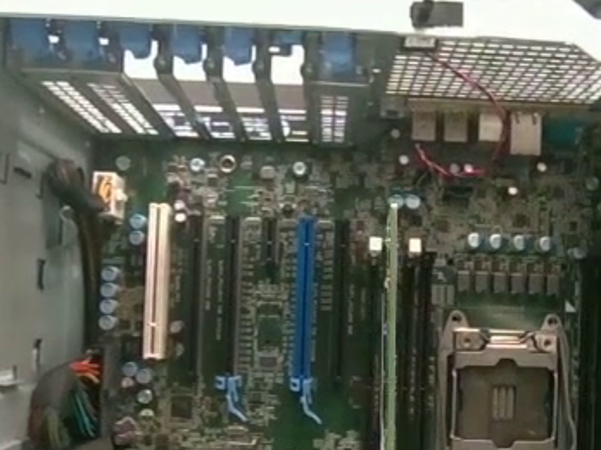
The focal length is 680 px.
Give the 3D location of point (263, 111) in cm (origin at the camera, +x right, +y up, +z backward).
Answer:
(-1.7, 5.4, -33.9)

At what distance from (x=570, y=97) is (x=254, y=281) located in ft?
0.646

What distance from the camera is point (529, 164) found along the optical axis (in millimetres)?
392

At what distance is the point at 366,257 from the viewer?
0.388 metres

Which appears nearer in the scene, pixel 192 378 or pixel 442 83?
pixel 442 83

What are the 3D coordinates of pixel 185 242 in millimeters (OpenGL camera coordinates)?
(-64, -10, -392)

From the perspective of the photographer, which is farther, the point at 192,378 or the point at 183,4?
the point at 192,378

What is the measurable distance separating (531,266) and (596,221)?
0.154ft

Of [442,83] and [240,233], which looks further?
[240,233]

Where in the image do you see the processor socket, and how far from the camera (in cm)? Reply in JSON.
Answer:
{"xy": [503, 402], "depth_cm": 37.2}

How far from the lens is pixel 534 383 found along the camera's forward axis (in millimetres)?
373

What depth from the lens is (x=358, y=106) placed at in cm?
31.8

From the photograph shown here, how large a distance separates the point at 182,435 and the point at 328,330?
0.102 metres

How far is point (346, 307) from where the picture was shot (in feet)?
1.255

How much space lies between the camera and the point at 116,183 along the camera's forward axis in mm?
382

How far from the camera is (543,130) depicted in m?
0.383

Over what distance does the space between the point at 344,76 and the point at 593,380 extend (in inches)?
8.94

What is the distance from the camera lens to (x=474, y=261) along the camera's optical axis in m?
0.386

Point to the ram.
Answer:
(391, 361)
